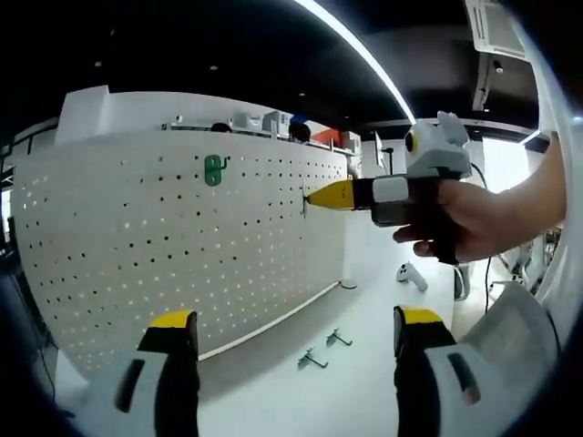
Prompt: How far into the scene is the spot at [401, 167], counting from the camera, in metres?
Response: 4.386

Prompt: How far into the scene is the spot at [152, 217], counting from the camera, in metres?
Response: 0.196

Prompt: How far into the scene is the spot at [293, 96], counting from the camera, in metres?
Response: 2.948

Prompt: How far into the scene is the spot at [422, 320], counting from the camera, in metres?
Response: 0.076

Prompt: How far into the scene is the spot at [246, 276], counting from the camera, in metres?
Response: 0.315

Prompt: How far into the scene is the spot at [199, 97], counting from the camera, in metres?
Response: 2.167

